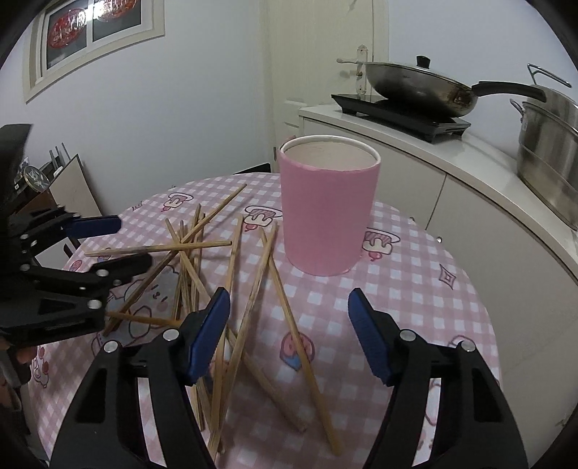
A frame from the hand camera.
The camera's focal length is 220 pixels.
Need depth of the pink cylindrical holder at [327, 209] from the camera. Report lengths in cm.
15.6 cm
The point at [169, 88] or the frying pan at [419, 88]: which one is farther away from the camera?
The point at [169, 88]
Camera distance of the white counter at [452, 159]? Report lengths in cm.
28.3 cm
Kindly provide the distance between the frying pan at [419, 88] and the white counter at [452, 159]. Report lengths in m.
0.190 m
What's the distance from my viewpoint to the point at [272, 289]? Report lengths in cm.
19.7 cm
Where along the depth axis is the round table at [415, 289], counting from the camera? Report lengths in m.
0.187 m
